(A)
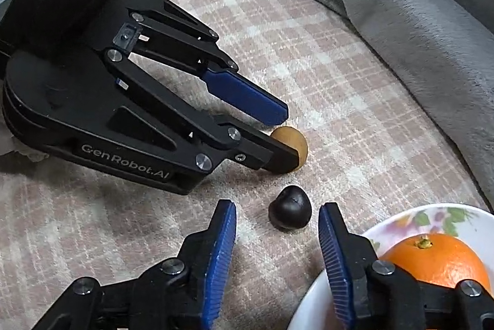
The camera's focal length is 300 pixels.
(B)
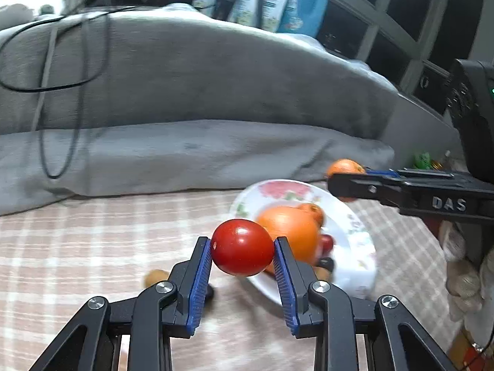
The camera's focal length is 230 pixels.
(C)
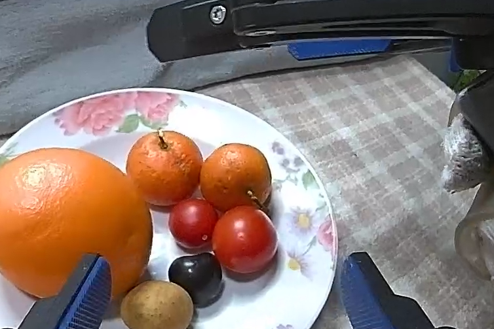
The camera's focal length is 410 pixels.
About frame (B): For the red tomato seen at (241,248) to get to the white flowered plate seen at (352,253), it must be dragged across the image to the right.
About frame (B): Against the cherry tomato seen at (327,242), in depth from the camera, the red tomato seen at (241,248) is closer.
